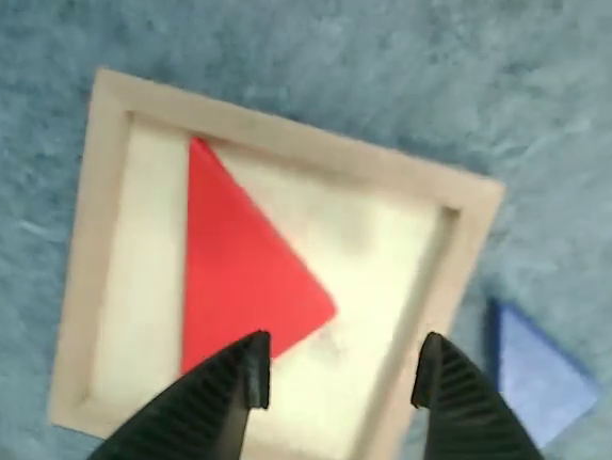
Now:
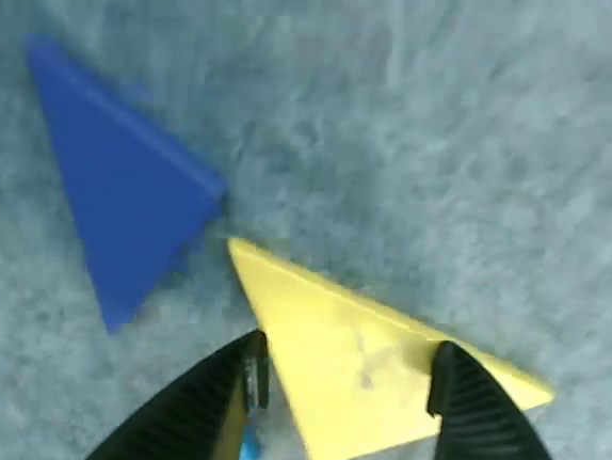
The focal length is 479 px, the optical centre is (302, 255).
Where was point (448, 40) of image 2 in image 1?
out of view
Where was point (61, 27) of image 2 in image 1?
[511, 292]
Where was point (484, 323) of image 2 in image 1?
out of view
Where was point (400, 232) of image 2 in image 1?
out of view
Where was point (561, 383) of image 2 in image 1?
out of view
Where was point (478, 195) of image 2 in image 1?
out of view
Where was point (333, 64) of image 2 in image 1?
out of view
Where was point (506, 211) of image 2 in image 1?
out of view
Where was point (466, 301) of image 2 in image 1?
out of view
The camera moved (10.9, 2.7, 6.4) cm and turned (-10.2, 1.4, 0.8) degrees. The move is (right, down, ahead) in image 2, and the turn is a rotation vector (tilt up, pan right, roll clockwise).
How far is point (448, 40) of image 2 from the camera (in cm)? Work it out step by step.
In image 1: out of view, so can't triangulate
Estimated depth ≈ 9.0 cm
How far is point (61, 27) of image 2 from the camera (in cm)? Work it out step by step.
In image 1: (511, 292)
Lens distortion: small
Without the rotation = (511, 292) rotated by (10.2, -1.4, -0.8) degrees = (498, 204)
Shift in x = 498 − 61 = 437 px
Pixels from centre = 498 − 302 = 196 px
Depth = (focal length × move right − pixels from centre × move ahead) / shift = (479 × 10.9 − 196 × 6.4) / 437 = (5221.1 − 1254.4) / 437 = 3966.7 / 437 = 9.1 cm
